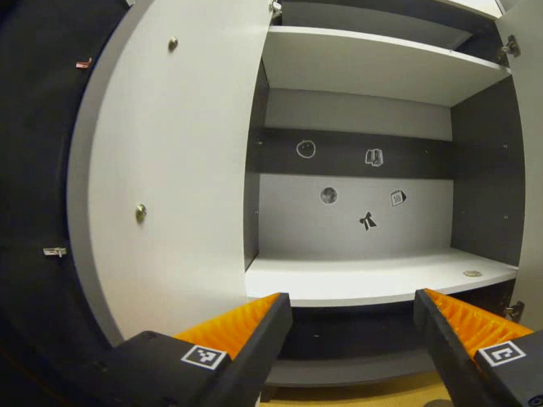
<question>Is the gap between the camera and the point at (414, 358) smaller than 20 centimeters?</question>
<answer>no</answer>
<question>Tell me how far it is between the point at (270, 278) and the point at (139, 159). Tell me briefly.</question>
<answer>The straight-line distance between the point at (270, 278) and the point at (139, 159) is 35.3 centimeters.</answer>
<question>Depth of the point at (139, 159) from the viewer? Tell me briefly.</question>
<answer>The camera sees the point at (139, 159) at a depth of 11.4 centimeters.</answer>
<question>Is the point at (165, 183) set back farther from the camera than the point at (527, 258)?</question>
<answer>no</answer>
